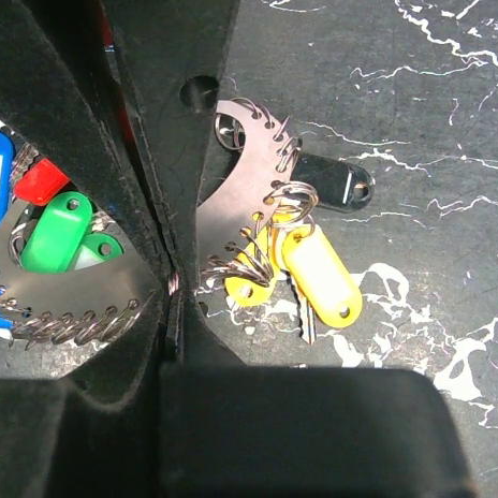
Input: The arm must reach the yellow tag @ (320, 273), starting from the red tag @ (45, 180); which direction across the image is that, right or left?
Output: right
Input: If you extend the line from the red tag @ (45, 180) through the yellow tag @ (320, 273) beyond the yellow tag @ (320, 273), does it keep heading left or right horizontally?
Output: right
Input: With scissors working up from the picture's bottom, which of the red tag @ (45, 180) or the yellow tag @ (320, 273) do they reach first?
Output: the yellow tag
